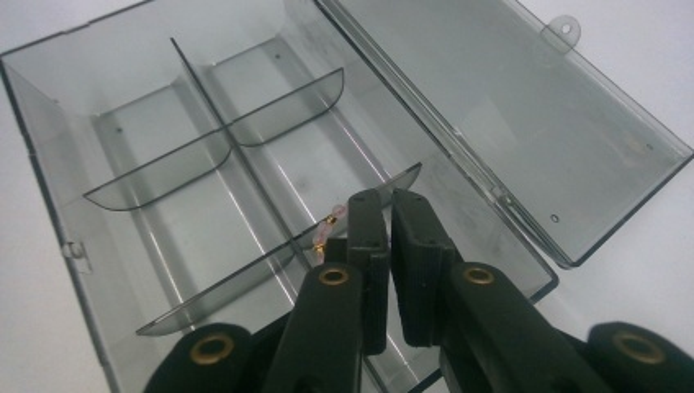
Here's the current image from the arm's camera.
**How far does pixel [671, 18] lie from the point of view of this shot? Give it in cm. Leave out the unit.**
22

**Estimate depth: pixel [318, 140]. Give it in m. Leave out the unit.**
0.18

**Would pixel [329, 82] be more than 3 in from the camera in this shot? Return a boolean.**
True

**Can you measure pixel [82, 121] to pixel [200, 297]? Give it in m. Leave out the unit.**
0.12

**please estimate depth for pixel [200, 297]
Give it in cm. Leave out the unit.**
13

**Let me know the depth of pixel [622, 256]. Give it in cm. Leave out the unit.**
16

